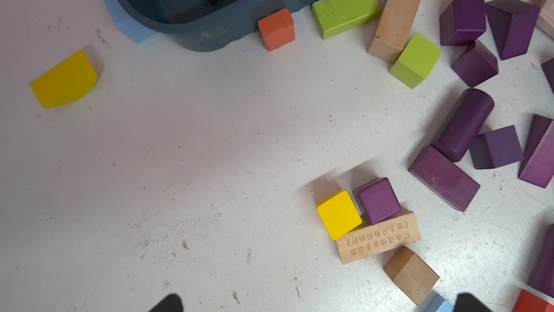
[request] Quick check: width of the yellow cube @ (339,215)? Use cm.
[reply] 2.9 cm
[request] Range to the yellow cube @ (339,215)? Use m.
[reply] 0.230 m
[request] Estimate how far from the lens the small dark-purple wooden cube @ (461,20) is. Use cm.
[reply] 24.8 cm
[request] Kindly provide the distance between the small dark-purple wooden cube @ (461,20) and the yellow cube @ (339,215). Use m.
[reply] 0.194 m
